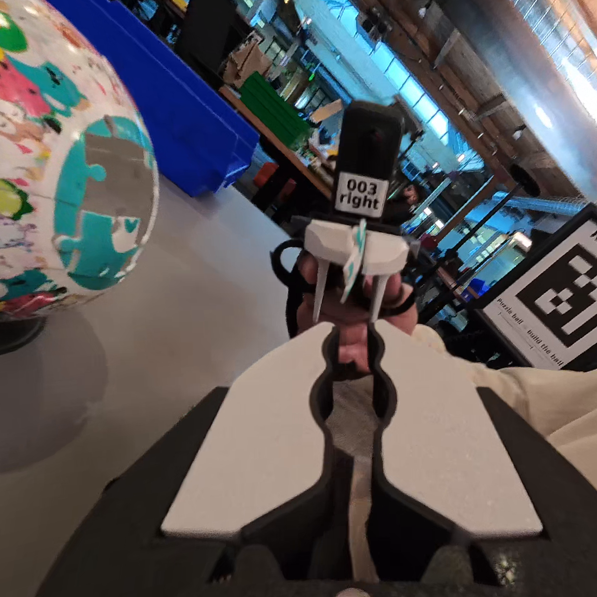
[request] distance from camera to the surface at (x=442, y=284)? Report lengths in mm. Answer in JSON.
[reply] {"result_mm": 3588}
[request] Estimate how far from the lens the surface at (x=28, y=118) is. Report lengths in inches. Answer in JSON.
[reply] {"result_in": 5.4}
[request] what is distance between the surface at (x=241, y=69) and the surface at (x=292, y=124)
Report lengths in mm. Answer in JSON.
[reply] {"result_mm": 2974}
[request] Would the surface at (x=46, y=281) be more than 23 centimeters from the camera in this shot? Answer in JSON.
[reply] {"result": false}
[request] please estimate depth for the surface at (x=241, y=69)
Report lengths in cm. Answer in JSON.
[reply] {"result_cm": 425.3}
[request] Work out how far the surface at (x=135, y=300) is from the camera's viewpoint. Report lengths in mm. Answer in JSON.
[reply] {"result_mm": 295}
